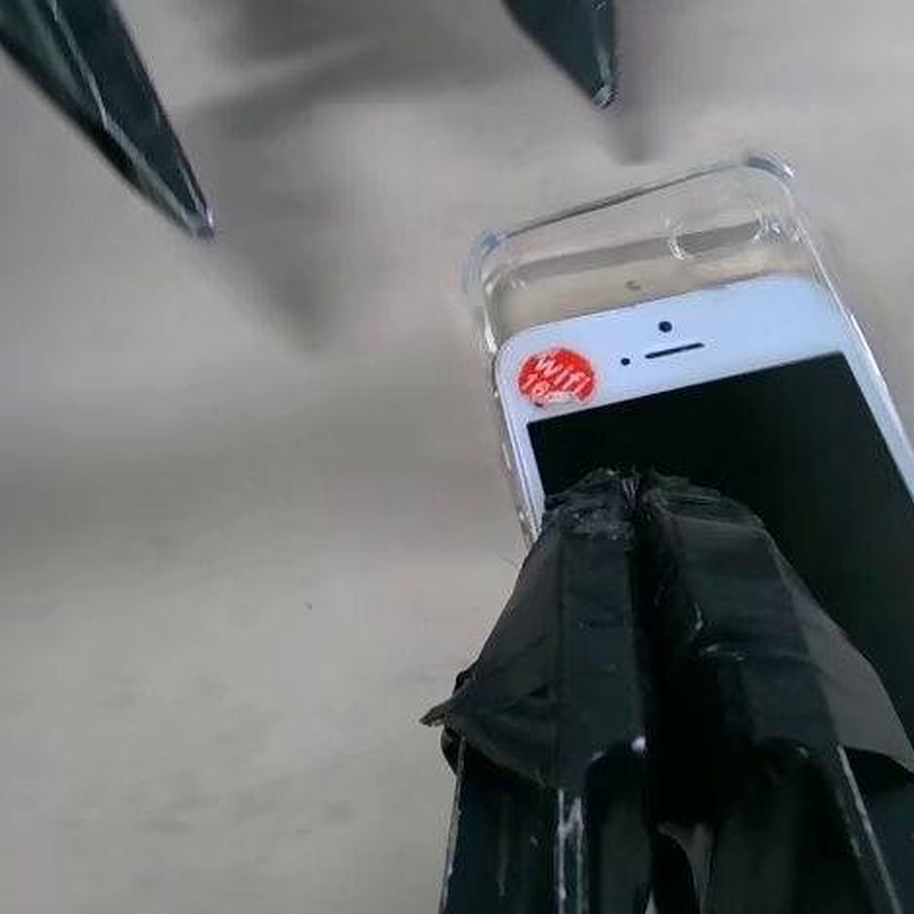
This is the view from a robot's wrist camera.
Please report the distance between the lens and the red round sticker.

Approximately 11.9 cm.

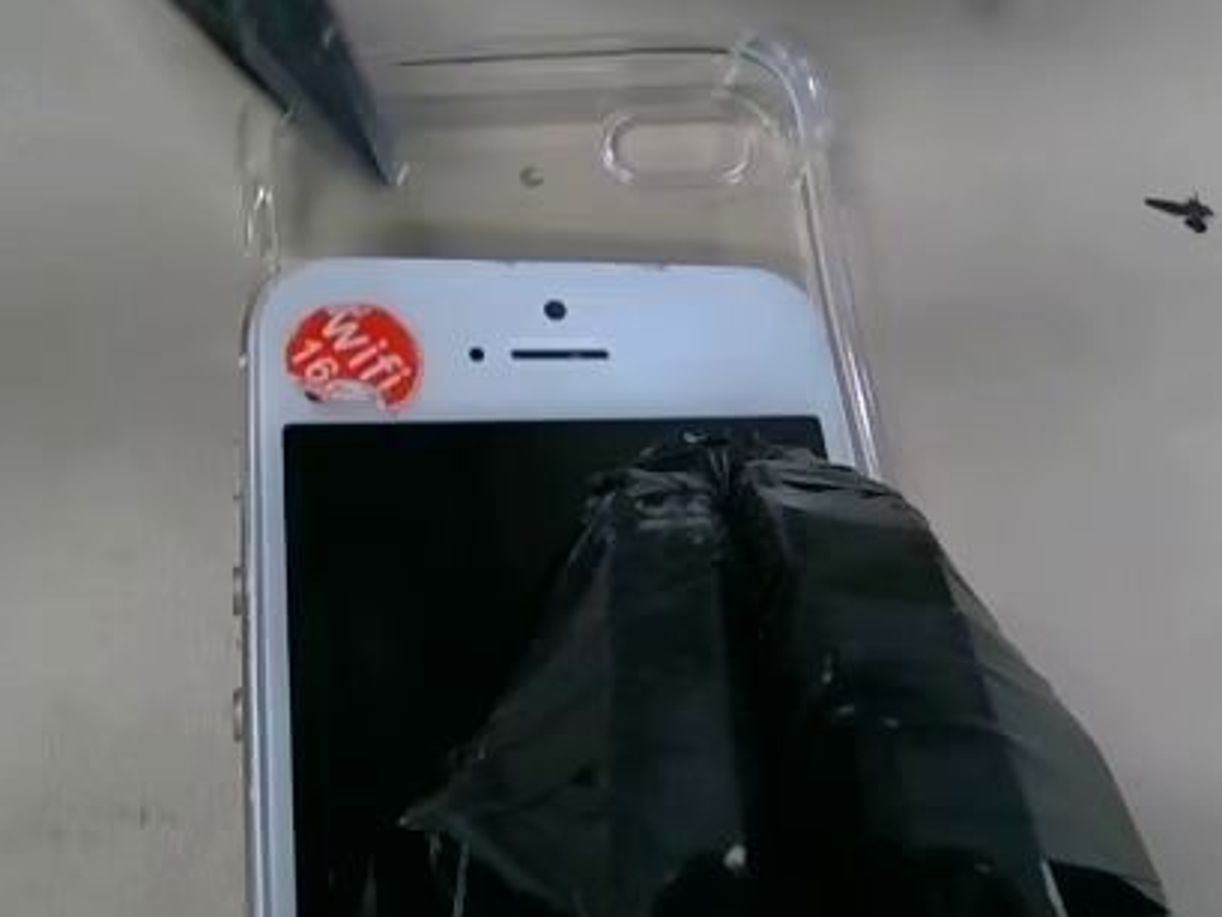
Please report the distance between the lens and the round red sticker.

Approximately 10.2 cm.

